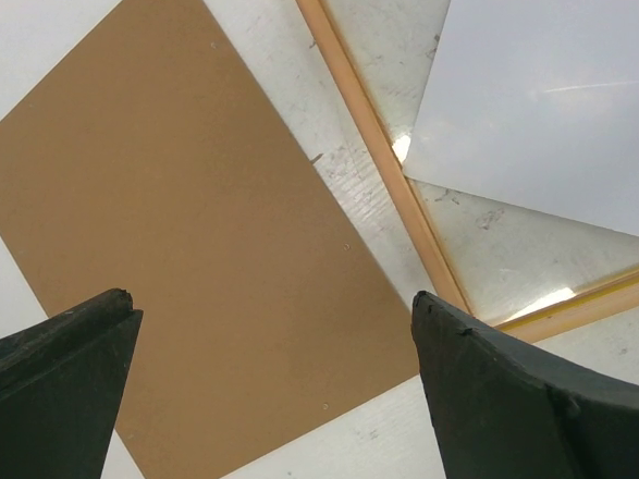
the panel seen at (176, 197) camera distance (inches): 16.2
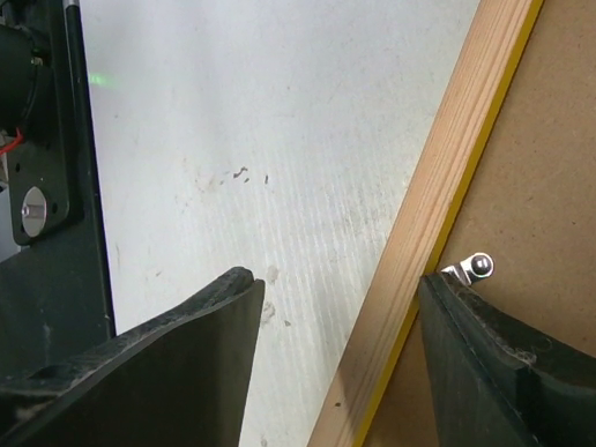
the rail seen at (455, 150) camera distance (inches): 5.6
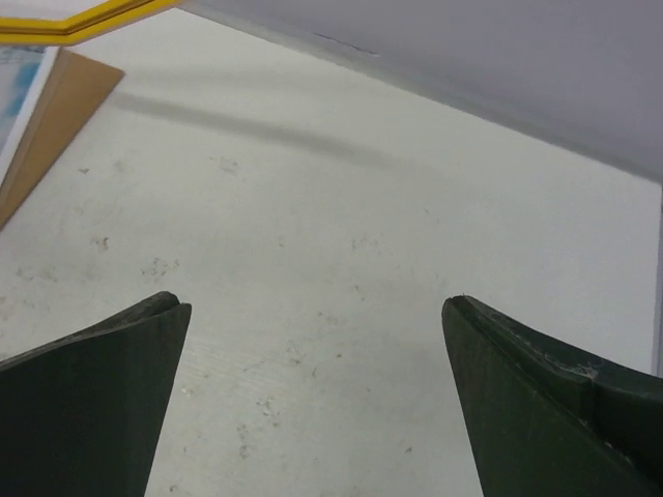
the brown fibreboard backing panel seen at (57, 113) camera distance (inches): 20.5
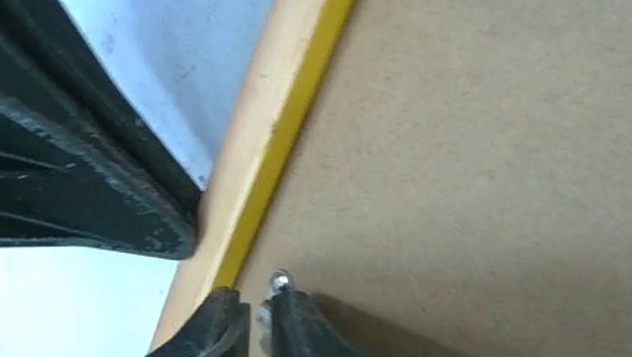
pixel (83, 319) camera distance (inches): 10.3
